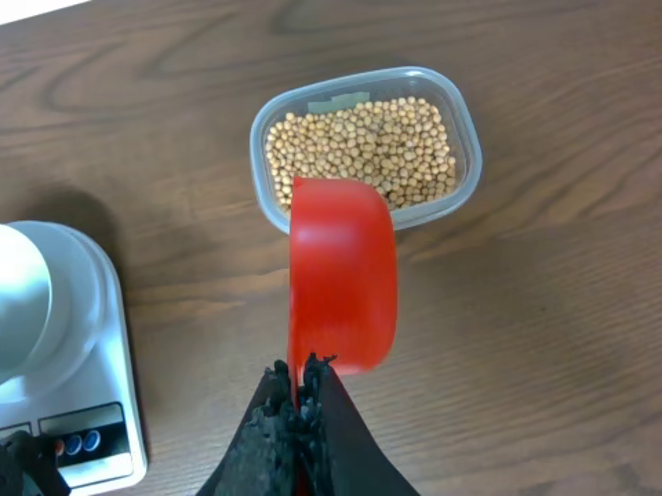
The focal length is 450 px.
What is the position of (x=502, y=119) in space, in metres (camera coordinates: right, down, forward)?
(0.153, -0.116, 0.417)

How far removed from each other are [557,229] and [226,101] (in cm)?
31.1

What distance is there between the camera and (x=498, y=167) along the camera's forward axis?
40.4 cm

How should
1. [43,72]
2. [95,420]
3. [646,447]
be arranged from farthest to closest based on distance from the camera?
[43,72] > [646,447] > [95,420]

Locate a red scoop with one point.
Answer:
(342, 269)

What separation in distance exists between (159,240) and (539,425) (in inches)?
13.22

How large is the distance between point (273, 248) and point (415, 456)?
0.640 feet

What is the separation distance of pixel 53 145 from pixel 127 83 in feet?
0.304

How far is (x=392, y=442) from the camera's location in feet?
1.127

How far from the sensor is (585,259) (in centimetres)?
38.3

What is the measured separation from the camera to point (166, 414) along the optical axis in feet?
1.126

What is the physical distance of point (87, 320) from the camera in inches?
12.61

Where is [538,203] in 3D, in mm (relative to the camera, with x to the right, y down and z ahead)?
(174, -38, 395)

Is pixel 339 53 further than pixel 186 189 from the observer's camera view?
Yes

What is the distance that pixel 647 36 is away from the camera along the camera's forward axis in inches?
17.32

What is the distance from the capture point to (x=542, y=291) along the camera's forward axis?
0.376 meters

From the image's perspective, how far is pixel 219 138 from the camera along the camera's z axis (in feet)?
1.323

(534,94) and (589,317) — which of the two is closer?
(589,317)
